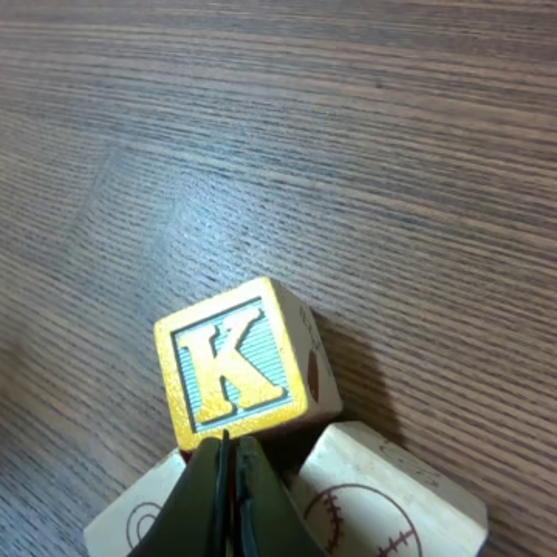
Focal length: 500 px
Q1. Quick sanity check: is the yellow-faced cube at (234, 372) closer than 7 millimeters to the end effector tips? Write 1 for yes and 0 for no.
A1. 0

